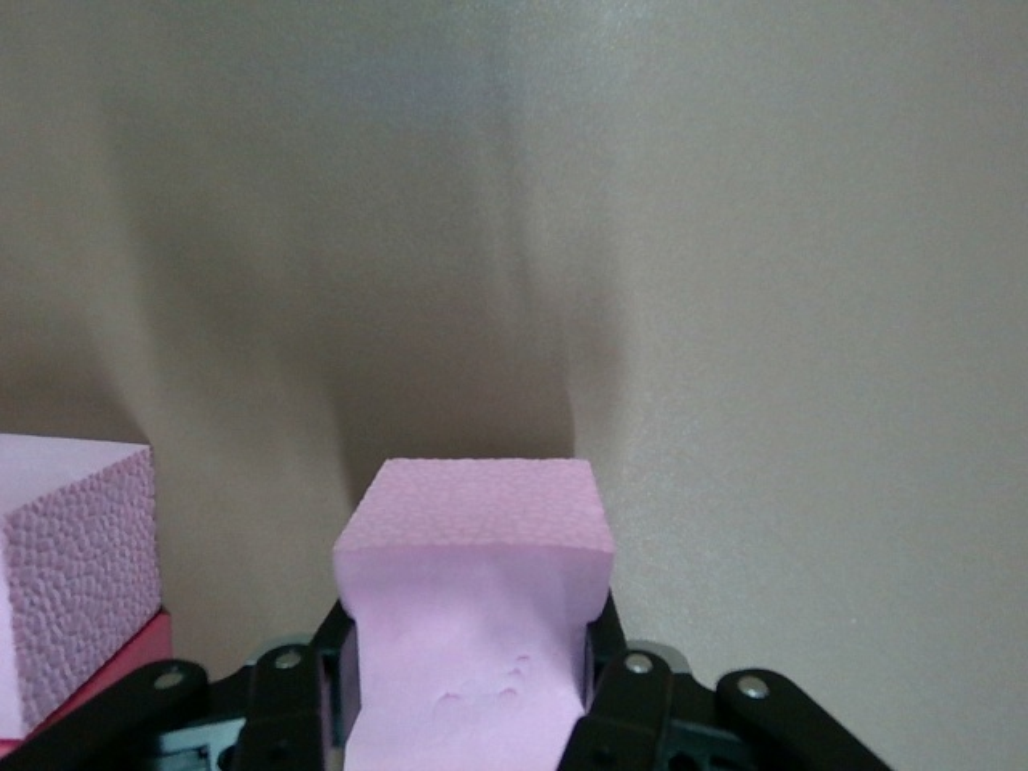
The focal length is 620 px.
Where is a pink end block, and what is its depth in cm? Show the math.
Location: (473, 562)
Endpoints: (350, 615), (598, 615)
Size in pixels = 598 - 350 = 248 px
Actual size ≈ 5.3 cm
Distance from the camera = focal length × actual size / size in pixels = 620 × 5.3 / 248 = 13.2 cm
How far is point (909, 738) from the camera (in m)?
0.215
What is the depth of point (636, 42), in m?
0.174
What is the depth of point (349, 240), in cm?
18.5
